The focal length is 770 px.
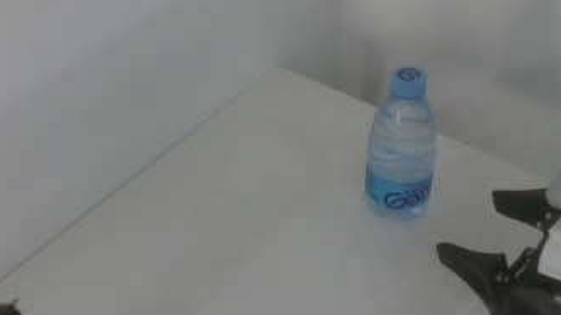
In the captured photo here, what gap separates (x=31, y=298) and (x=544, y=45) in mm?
627

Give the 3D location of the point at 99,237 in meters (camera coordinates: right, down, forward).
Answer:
(-0.185, 0.082, 0.779)

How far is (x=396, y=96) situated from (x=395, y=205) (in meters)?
0.118

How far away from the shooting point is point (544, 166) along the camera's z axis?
1003 millimetres

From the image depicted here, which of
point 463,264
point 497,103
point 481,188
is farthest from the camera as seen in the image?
point 497,103

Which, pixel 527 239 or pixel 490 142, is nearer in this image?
pixel 527 239

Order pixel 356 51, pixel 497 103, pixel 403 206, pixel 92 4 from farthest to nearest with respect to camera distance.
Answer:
1. pixel 356 51
2. pixel 497 103
3. pixel 403 206
4. pixel 92 4

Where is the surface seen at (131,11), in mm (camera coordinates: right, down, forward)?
(-142, -140, 731)

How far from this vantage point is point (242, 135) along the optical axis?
2.906 feet

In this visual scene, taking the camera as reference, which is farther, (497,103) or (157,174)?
(497,103)

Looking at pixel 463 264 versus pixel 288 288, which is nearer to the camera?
pixel 463 264

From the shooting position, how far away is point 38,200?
0.733 m

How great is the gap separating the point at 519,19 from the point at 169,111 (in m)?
0.417

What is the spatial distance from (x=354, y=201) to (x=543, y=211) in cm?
25.6

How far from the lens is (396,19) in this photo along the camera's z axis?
102.4 centimetres

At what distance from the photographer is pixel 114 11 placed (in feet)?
2.341

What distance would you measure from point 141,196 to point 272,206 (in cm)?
14.3

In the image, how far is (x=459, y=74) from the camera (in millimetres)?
1010

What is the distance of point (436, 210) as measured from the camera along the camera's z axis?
2.568 ft

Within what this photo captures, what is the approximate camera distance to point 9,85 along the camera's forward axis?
2.122 ft

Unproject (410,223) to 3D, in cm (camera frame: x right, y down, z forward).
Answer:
(12.9, 6.6, 77.1)

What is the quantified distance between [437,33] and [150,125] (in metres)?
0.398

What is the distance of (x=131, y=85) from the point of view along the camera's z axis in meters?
0.775
